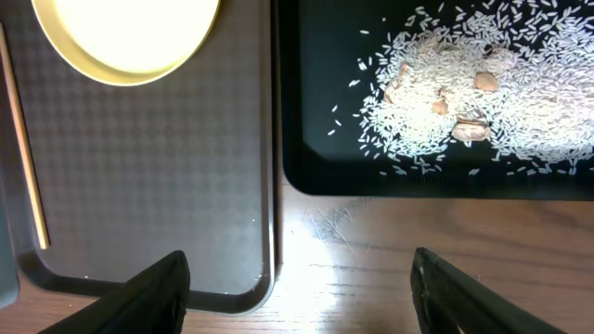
The end effector points straight at the pale-yellow plate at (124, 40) after shifting 0.160 m to the left and 0.062 m up.
Along where the gripper points, the separation between its tips and the pale-yellow plate is 0.229 m.
